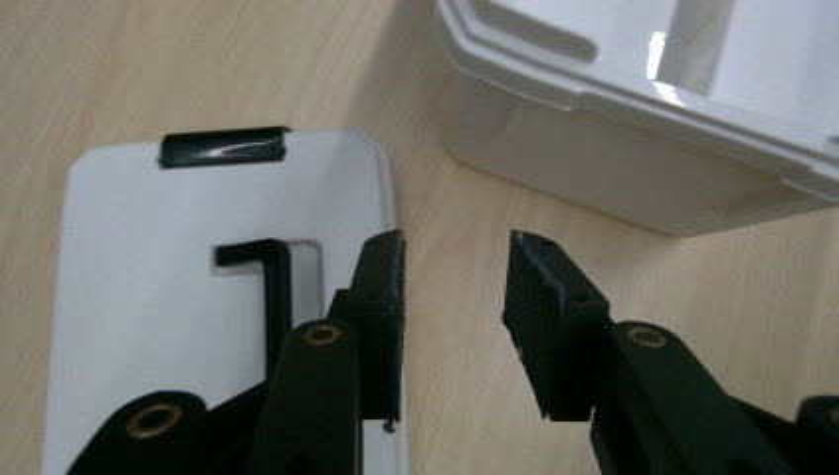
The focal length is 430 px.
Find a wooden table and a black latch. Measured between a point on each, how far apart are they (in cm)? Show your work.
Wooden table: pixel (149, 68), depth: about 27.6 cm
Black latch: pixel (222, 147), depth: about 23.6 cm
Gap in the image plane: about 9.0 cm
Depth gap = 27.6 - 23.6 = 4.0 cm
Total distance = sqrt(gap in the image plane^2 + depth gap^2) = sqrt(9.0^2 + 4.0^2) = 9.8 cm
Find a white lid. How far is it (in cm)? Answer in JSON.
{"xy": [188, 297], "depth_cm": 22.2}
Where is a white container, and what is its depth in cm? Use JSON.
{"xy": [632, 127], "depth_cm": 14.9}
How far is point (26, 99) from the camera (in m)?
0.274
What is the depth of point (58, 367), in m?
0.218
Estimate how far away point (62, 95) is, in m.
0.274
